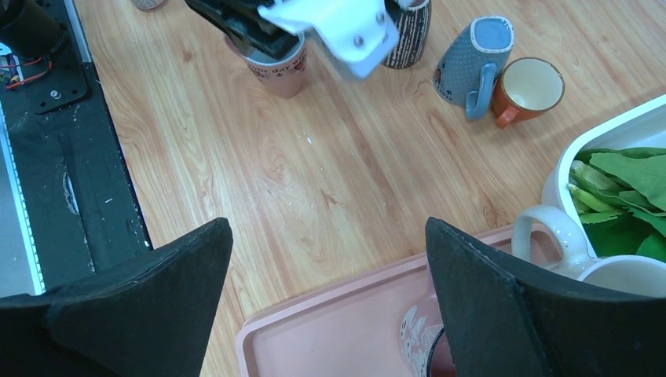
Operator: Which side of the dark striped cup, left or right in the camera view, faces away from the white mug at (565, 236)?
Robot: left
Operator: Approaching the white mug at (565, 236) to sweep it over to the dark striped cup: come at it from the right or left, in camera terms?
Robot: right
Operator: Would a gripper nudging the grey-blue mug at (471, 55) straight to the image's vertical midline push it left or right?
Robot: left
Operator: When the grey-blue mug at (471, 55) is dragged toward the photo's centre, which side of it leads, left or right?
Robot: left
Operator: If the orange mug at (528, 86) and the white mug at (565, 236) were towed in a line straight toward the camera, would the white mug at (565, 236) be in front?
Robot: yes
